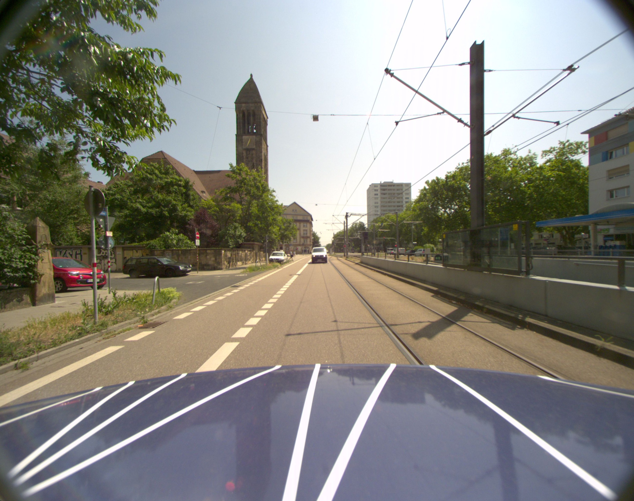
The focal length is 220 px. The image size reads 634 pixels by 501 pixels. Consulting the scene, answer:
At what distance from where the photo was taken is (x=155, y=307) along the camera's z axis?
6644 millimetres

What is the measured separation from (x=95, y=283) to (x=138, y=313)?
21.3 ft

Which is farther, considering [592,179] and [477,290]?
[592,179]

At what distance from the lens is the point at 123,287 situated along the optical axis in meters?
11.7

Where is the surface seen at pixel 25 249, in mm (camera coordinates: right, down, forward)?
(-8613, -93, 6554)

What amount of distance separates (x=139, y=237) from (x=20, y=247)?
2289 cm

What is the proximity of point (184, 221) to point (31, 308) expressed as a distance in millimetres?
24705

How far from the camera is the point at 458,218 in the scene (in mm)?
45262

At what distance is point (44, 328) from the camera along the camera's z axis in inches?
186

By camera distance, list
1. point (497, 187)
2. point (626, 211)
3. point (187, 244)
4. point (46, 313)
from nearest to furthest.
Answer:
point (46, 313), point (187, 244), point (626, 211), point (497, 187)

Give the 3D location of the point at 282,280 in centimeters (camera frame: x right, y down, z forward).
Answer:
(-214, 160, 1315)

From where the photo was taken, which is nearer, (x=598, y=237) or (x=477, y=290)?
(x=477, y=290)

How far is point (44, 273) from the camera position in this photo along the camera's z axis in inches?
269

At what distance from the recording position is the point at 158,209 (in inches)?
886

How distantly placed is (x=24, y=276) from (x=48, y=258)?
83 centimetres

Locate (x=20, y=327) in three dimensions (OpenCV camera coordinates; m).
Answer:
(-6.93, 1.73, 5.18)

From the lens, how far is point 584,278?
33.8 ft

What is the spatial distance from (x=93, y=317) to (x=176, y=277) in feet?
38.3

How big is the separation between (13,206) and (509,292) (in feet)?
135

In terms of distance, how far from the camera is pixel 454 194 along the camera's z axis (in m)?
45.0

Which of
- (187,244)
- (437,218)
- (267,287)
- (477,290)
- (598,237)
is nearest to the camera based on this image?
(477,290)

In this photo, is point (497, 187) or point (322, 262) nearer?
point (322, 262)

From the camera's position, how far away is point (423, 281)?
30.1 ft
